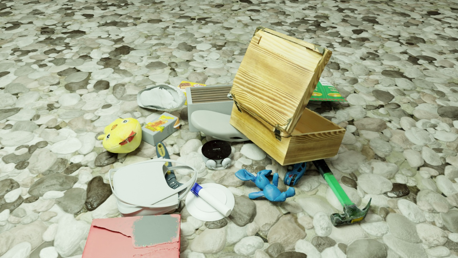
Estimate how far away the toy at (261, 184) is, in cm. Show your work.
Opposite edges: (235, 173), (294, 194)
Real size ≈ 17.6 cm
Size in pixels = sqrt((294 - 235)^2 + (194 - 173)^2) = 63 px
Focal length ≈ 330 px
Depth = focal length * real size / size in pixels = 330 * 17.6 / 63 = 92.2 cm
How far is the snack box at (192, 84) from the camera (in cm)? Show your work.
Opposite edges: (204, 84), (184, 104)
Real size ≈ 11.3 cm
Size in pixels = sqrt((204 - 184)^2 + (104 - 84)^2) = 28 px
Depth = focal length * real size / size in pixels = 330 * 11.3 / 28 = 133.2 cm
